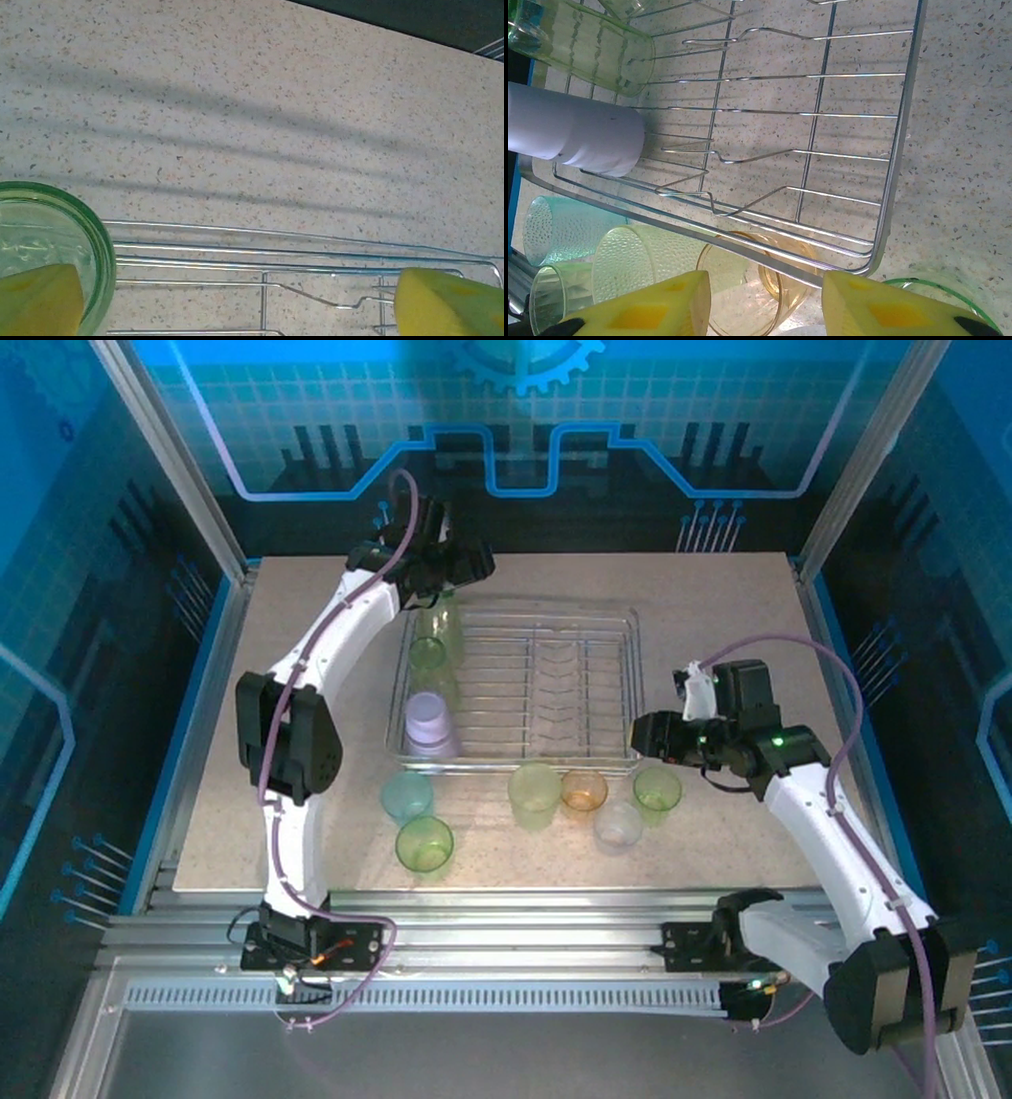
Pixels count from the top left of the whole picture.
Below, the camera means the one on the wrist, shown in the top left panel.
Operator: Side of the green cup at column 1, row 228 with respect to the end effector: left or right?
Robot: left
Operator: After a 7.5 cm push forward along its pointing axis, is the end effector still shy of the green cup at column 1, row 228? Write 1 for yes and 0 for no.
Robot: 0
